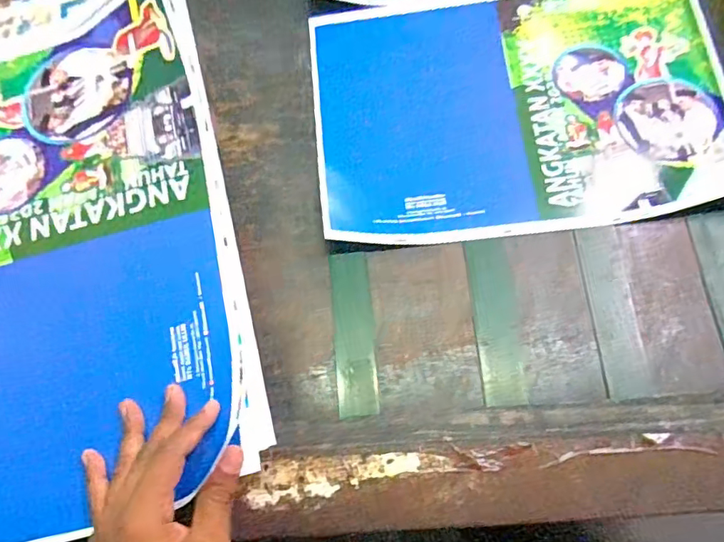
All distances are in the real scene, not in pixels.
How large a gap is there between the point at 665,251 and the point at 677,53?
0.818 ft

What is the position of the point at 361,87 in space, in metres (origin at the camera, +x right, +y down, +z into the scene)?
(-0.002, -0.215, 0.668)

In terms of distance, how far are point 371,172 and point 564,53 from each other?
264 mm

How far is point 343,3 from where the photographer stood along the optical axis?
27.77 inches

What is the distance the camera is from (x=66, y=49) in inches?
20.19

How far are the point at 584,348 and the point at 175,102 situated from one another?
439 millimetres

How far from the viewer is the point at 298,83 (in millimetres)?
663

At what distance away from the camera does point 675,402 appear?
1.563 ft

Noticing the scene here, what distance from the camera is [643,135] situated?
613 millimetres

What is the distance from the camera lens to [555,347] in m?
0.516

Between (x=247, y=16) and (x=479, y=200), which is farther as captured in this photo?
(x=247, y=16)

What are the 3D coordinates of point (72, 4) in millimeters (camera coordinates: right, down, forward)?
(-297, -268, 563)

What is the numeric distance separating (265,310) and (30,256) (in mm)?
219

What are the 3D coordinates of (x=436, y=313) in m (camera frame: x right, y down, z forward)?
(0.075, 0.046, 0.539)

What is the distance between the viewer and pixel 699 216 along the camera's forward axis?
1.847 ft

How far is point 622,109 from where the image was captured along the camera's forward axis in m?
0.623

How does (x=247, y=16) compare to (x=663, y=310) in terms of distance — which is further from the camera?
(x=247, y=16)

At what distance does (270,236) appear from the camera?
1.917 ft

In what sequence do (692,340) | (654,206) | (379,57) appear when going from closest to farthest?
(692,340), (654,206), (379,57)

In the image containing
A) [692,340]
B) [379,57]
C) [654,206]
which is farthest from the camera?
[379,57]

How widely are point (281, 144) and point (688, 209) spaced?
0.438 meters

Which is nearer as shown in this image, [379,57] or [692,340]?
[692,340]

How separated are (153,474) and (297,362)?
9.58 inches
